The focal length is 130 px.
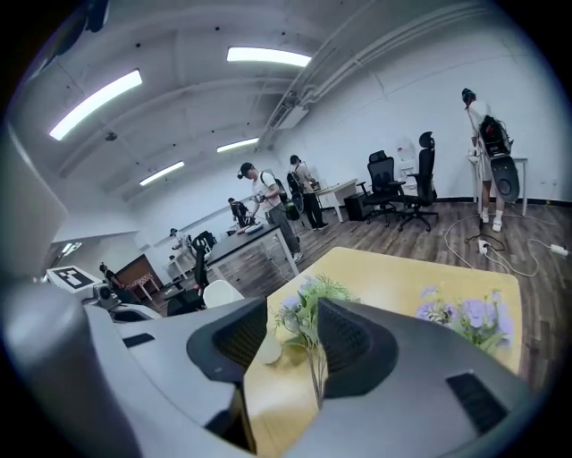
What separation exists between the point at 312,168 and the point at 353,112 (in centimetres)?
216.5

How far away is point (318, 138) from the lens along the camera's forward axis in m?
3.510

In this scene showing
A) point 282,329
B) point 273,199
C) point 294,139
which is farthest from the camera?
point 294,139

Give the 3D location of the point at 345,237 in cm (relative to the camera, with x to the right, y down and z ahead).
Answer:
(104.6, 11.3, 230.5)

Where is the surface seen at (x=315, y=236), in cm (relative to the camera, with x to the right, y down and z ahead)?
(63.8, 12.0, 292.7)

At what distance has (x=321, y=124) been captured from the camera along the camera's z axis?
3.199 metres

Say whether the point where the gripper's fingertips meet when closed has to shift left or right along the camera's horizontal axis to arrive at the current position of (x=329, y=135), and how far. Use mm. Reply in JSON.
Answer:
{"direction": "right", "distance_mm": 1176}

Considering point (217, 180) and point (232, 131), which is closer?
point (232, 131)

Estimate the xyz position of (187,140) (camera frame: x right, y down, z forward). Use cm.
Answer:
(-273.7, -248.4, 281.4)

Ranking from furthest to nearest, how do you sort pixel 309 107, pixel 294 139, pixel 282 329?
pixel 294 139 → pixel 309 107 → pixel 282 329

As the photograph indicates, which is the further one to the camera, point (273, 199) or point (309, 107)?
point (309, 107)

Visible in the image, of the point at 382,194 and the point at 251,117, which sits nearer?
the point at 382,194

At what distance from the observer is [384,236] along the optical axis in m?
1.752

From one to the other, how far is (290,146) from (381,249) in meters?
4.715

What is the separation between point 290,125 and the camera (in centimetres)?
365.0

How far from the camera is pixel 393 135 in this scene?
195.3cm

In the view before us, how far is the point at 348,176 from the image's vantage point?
336.6cm

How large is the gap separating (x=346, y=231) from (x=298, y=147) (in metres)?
3.533

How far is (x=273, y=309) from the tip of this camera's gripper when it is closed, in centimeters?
36.3

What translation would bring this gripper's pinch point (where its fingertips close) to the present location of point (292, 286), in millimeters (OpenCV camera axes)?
(29, 152, 372)

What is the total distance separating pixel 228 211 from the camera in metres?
4.763

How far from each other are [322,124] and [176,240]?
594.4 cm

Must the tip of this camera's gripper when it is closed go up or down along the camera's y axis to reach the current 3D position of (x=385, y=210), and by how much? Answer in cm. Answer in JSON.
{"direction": "up", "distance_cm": 42.5}

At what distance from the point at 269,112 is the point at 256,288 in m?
4.698

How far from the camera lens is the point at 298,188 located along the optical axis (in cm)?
273.7

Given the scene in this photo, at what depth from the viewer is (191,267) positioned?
4.240m

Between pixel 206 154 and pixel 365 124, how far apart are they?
15.647 feet
